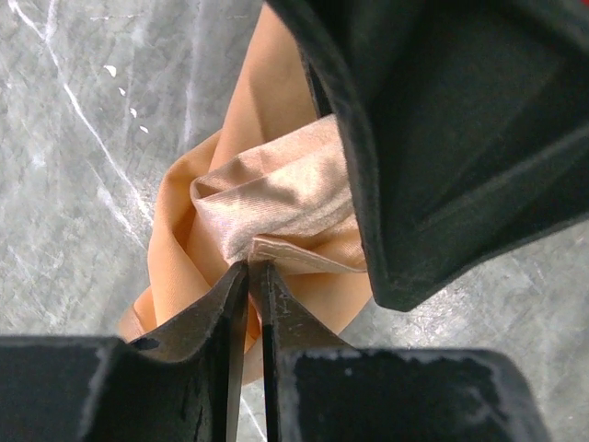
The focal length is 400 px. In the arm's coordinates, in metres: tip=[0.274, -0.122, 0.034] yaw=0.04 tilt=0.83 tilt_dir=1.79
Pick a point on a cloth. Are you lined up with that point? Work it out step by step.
Cloth: pixel (253, 203)
Going straight down, the gripper lands at: (267, 259)
Gap right in the picture ≈ 0.003 m
Gap up in the picture ≈ 0.025 m
Picture right, in the arm's axes = (cos(yaw), sin(yaw)) = (cos(0.04), sin(0.04)) = (0.999, 0.040)
Picture up, in the arm's axes = (-sin(yaw), cos(yaw)) = (-0.040, 0.999)
Move = gap right × picture right + gap up × picture up = 0.003 × (0.999, 0.040) + 0.025 × (-0.040, 0.999) = (0.002, 0.025) m
New position = tip + move = (0.274, -0.122) + (0.002, 0.025) = (0.276, -0.097) m
Distance to move = √(0.002² + 0.025²) = 0.025 m
Lined up (within 0.02 m)? 0.025 ≥ 0.02, so no
